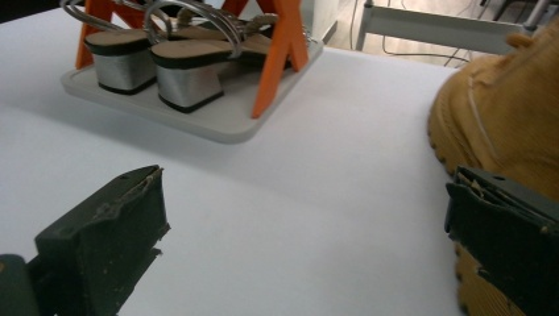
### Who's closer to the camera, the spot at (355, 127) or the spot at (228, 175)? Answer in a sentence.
Depth-wise, of the spot at (355, 127) and the spot at (228, 175), the nearer is the spot at (228, 175).

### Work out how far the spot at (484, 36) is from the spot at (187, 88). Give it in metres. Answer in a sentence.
A string stretched from the spot at (484, 36) to the spot at (187, 88) would measure 1.678 metres.

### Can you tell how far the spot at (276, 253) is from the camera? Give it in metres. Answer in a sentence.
In camera coordinates, the spot at (276, 253) has a depth of 0.184 metres.

